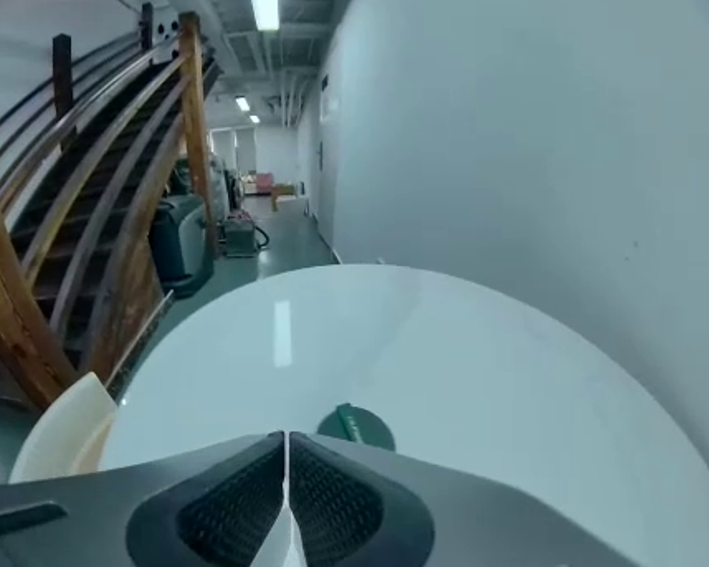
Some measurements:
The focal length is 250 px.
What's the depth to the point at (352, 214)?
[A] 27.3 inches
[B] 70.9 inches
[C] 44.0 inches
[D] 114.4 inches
[B]
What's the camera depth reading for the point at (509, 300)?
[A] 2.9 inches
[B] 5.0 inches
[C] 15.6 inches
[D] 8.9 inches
[C]
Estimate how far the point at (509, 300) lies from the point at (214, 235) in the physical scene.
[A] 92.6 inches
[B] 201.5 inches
[A]
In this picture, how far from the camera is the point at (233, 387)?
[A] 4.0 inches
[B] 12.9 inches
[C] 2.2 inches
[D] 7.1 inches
[D]
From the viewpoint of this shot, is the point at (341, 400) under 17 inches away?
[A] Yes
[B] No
[A]
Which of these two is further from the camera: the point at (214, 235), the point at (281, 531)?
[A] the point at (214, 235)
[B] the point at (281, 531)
[A]
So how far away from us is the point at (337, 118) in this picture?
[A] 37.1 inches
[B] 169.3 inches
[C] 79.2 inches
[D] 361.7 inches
[C]
